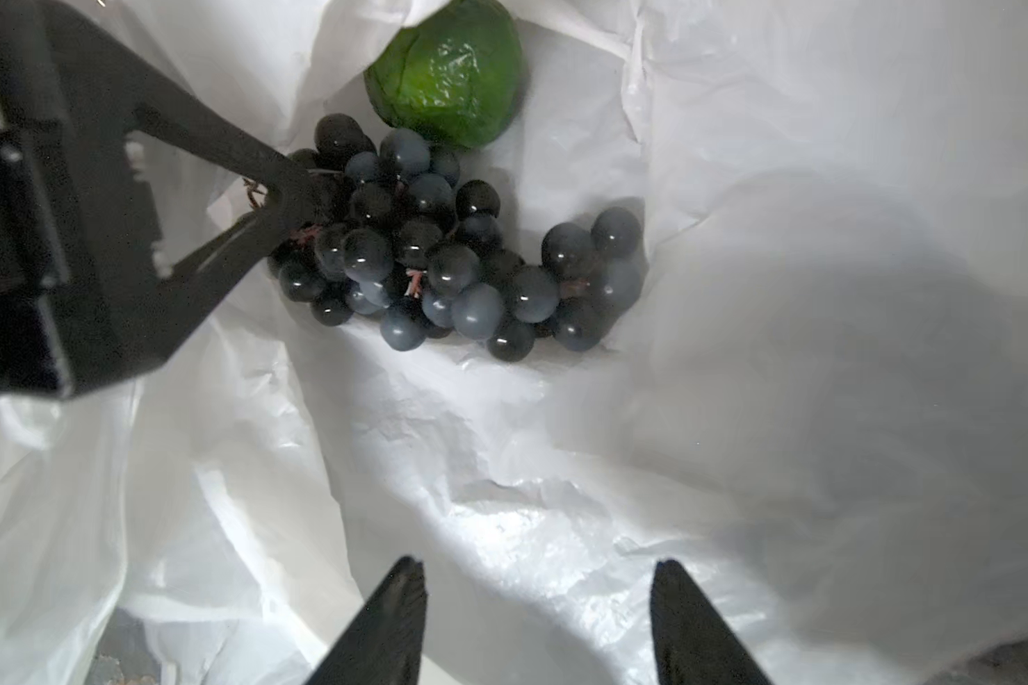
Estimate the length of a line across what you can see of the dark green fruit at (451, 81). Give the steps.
True size ≈ 6.2 cm
Opposite edges: (386, 124), (519, 38)
Apparent size = √((519 - 386)² + (124 - 38)²) = 158 px
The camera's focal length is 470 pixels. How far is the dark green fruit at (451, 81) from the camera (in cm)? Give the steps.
Depth = focal length · true size / apparent size = 470 · 6.2 / 158 = 18.4 cm
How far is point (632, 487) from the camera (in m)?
0.16
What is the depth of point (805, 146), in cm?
16.1
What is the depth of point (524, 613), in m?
0.17
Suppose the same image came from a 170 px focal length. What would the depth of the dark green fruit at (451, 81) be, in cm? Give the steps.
Depth = focal length · true size / apparent size = 170 · 6.2 / 158 = 6.7 cm
